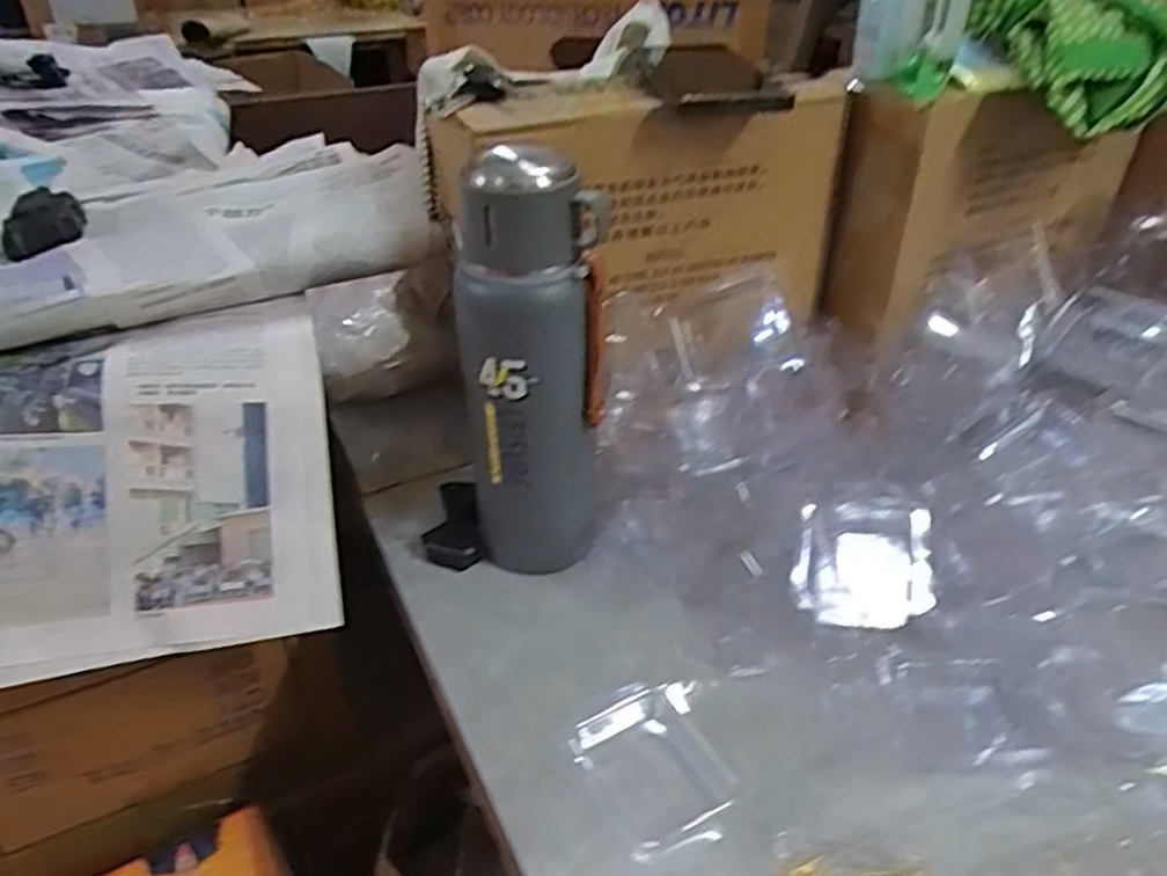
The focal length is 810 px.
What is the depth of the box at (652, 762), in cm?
43.4
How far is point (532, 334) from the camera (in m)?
0.478
